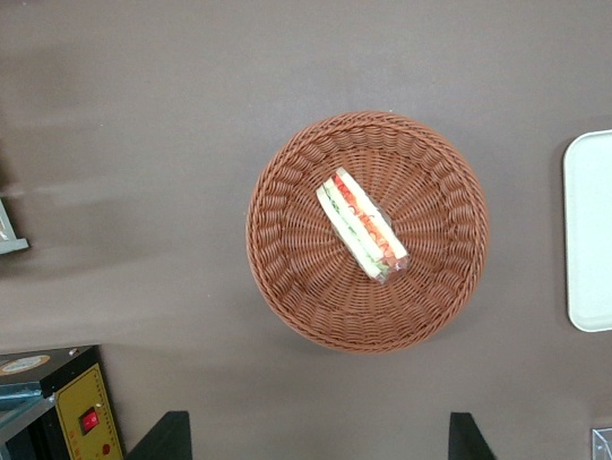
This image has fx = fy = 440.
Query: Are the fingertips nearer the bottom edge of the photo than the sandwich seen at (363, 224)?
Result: Yes
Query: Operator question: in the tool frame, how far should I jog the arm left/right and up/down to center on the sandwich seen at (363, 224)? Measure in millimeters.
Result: 22mm to the right, 56mm up
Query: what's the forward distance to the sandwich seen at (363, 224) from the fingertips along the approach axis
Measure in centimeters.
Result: Roughly 33.5cm
